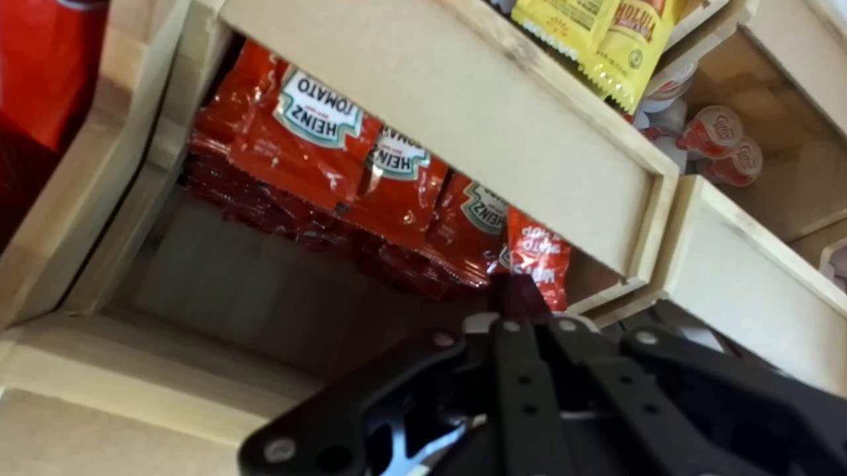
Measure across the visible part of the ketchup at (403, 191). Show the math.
Physical size: about 2.3 cm
Edges: (371, 176), (435, 206)
Size in pixels = sqrt((435 - 371)^2 + (206 - 176)^2) = 71 px
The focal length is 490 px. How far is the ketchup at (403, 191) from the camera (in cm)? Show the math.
Distance from the camera = focal length * physical size / size in pixels = 490 * 2.3 / 71 = 15.9 cm
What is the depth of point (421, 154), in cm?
15.0
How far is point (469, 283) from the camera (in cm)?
20.0
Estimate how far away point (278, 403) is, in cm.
13.1
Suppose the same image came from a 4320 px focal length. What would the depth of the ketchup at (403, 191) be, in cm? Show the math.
Distance from the camera = focal length * physical size / size in pixels = 4320 * 2.3 / 71 = 139.9 cm
